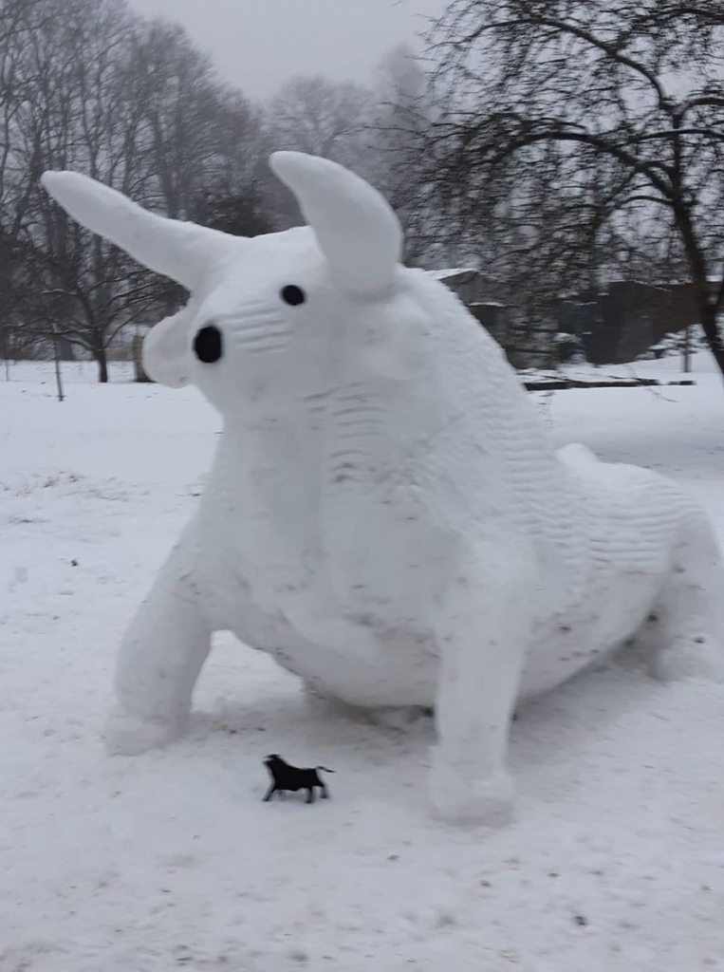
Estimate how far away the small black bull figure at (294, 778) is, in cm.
245.9
